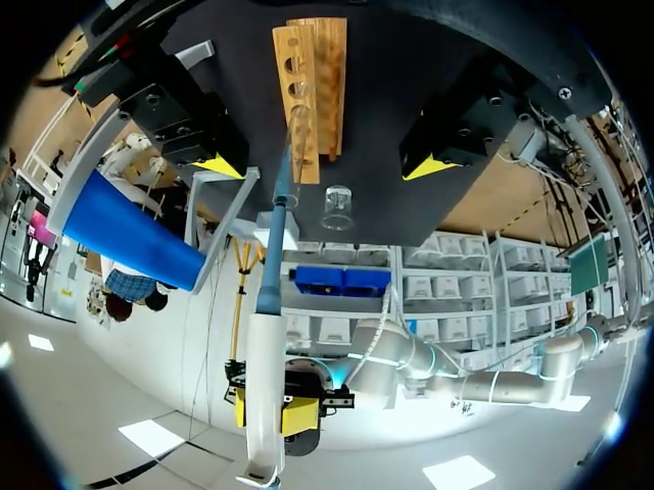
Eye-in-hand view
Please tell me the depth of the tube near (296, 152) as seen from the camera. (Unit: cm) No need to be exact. Around 17 cm
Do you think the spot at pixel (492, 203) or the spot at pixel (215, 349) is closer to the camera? The spot at pixel (492, 203)
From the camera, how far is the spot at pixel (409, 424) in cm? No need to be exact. Around 177 cm
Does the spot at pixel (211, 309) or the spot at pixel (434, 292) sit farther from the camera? The spot at pixel (211, 309)
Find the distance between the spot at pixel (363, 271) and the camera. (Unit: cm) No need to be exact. Around 186 cm
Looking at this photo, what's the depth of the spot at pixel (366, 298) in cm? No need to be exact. Around 235 cm
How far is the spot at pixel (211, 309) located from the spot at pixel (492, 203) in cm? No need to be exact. Around 327 cm
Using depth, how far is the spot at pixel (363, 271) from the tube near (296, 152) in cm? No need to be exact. Around 175 cm
